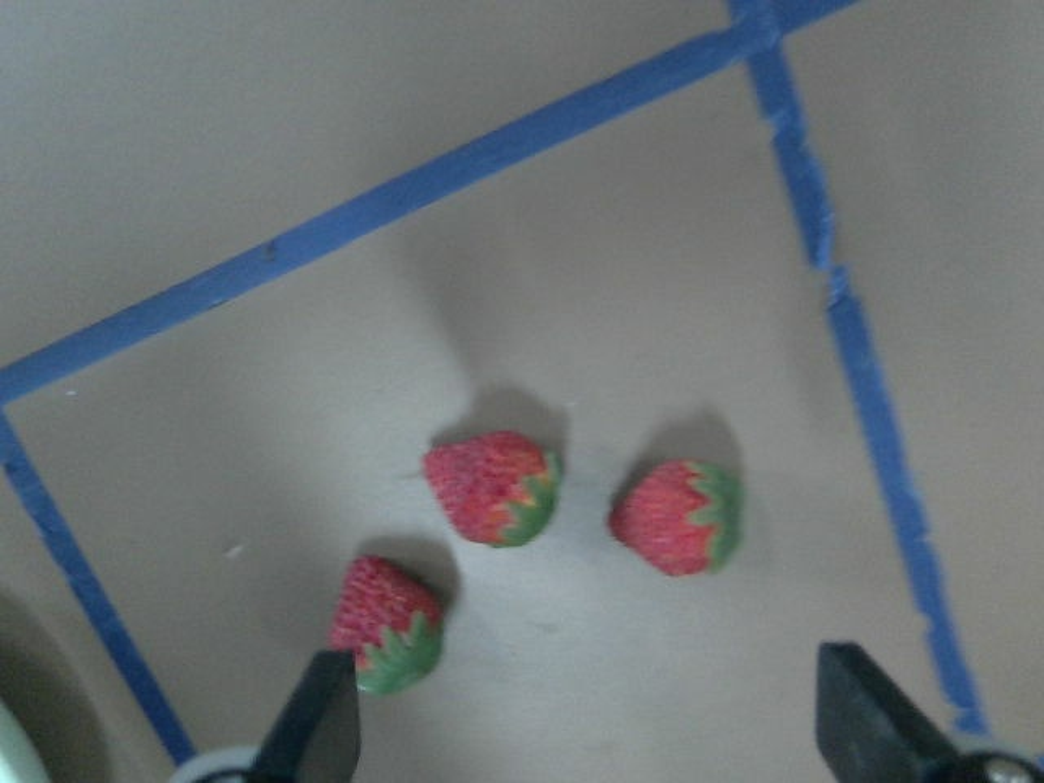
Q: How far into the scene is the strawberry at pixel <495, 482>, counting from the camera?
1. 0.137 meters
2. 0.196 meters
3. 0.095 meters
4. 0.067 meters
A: 2.
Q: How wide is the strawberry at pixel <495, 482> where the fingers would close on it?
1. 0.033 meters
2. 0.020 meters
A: 1.
